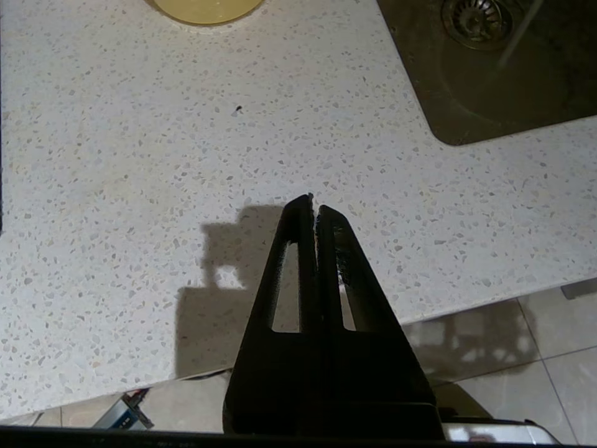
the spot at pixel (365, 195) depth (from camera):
26.9 cm
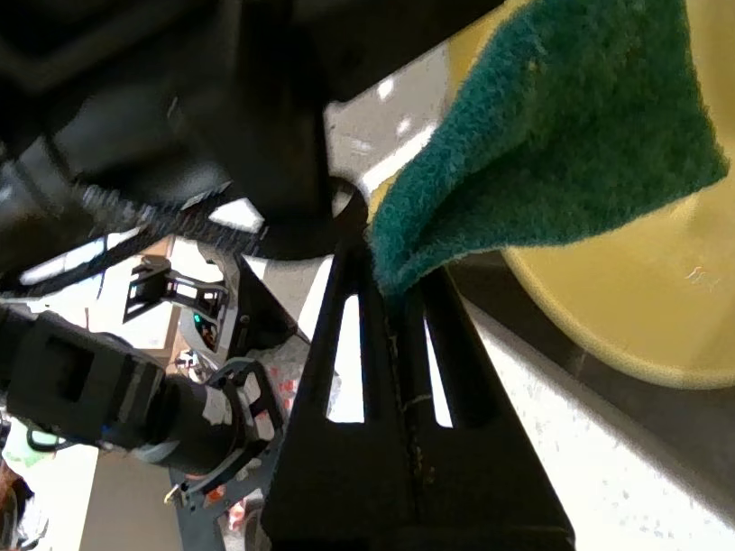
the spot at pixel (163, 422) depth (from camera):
48.8 cm
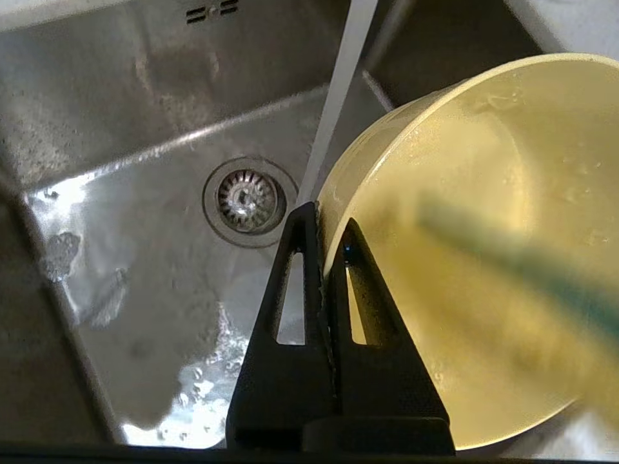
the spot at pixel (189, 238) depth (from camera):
45.8 cm
